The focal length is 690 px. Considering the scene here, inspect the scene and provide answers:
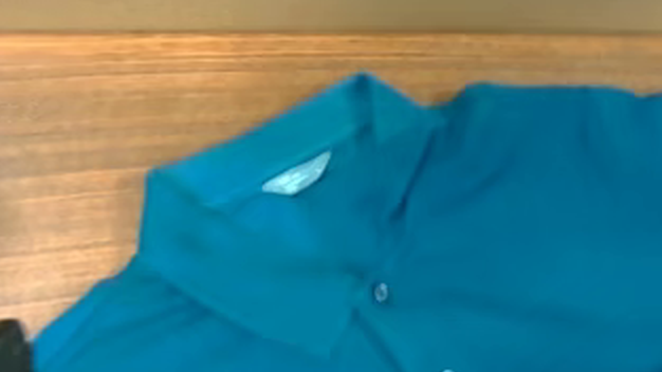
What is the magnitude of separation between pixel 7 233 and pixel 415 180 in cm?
23.9

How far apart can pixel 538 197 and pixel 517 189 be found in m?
0.015

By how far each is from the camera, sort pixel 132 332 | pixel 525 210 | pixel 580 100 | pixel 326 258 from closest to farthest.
1. pixel 132 332
2. pixel 326 258
3. pixel 525 210
4. pixel 580 100

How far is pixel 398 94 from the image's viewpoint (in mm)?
458

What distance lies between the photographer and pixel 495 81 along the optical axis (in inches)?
19.20

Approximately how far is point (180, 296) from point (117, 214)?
6.2 centimetres

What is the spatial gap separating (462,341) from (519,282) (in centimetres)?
5.4

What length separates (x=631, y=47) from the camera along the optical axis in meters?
0.524

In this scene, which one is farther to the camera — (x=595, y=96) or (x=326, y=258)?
(x=595, y=96)

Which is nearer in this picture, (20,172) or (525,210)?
(20,172)

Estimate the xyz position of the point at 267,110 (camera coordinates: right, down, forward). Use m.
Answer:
(-0.041, -0.050, 0.448)

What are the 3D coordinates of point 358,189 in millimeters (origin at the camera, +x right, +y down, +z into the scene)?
(18, 1, 429)

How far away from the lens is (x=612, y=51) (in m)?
0.518

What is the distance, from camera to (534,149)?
0.466 metres

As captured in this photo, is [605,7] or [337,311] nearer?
[337,311]

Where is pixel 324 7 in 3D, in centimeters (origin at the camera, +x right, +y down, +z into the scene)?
(-0.4, -12.0, 45.1)

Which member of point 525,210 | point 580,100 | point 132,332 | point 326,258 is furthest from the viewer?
point 580,100

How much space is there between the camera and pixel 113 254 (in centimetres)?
39.5

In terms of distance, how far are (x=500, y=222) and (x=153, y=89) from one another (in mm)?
237

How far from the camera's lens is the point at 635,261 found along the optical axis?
444 mm

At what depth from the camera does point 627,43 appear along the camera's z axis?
20.61 inches

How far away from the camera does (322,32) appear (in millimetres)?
479

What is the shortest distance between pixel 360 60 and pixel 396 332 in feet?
0.617
